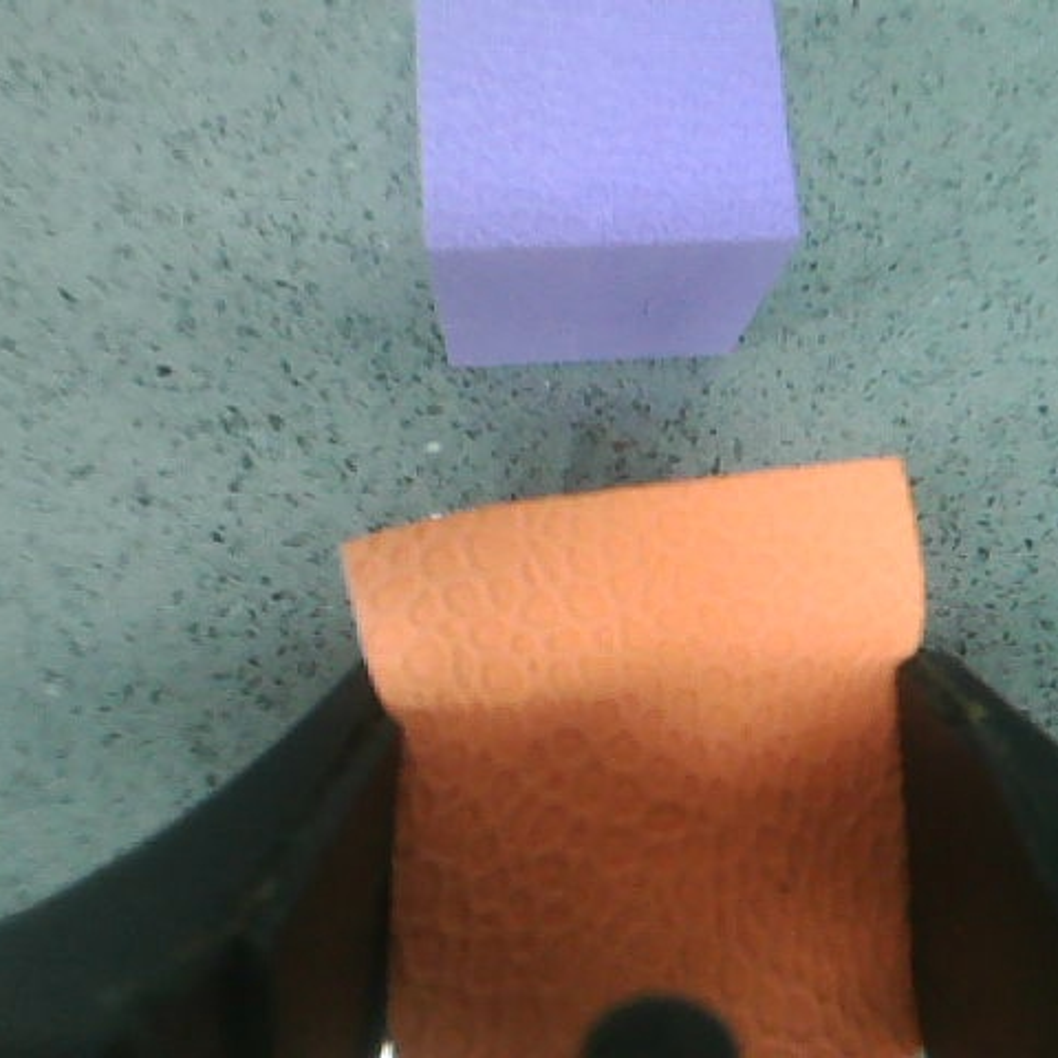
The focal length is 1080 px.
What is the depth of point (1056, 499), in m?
0.23
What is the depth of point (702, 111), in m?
0.17
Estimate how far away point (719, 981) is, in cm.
10.6
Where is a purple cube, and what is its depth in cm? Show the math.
Location: (609, 153)
Opposite edges: (424, 184), (792, 167)
Size in the image = √((792 - 424)² + (184 - 167)²) = 368 px
True size ≈ 5.8 cm
Depth = focal length × true size / size in the image = 1080 × 5.8 / 368 = 17.0 cm
